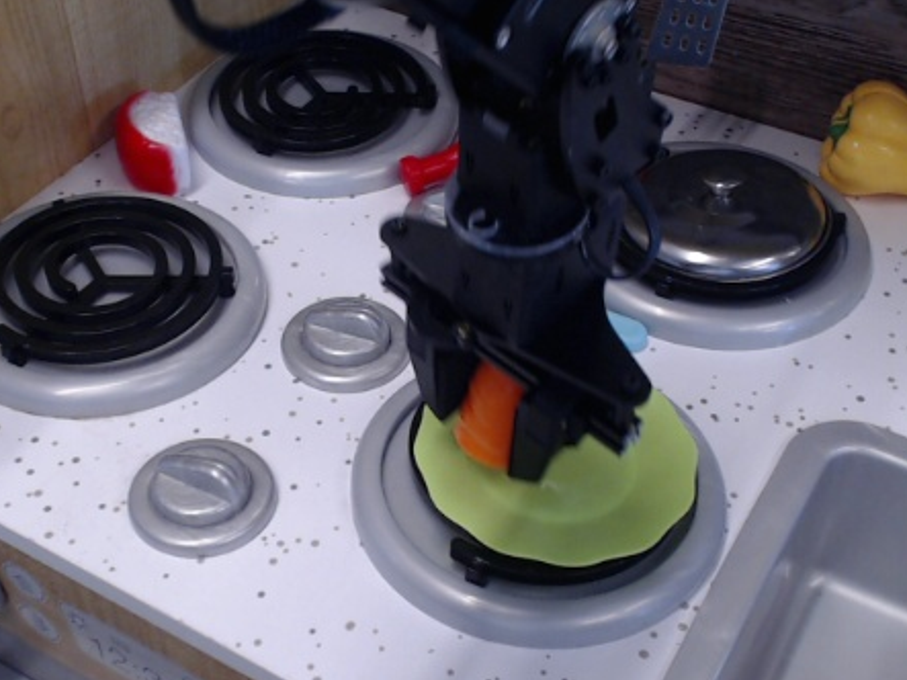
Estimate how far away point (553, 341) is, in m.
0.368
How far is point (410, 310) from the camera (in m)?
0.396
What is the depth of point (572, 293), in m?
0.373
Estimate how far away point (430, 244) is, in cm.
39.1
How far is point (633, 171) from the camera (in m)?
0.331
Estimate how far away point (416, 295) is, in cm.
39.7
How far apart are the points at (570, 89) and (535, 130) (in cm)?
2.8
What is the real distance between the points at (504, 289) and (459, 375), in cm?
8.3
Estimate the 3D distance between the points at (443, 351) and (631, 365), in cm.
7.2
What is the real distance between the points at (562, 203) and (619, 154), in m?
0.021
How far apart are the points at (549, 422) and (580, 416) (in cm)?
1.1
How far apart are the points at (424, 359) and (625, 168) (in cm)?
10.9
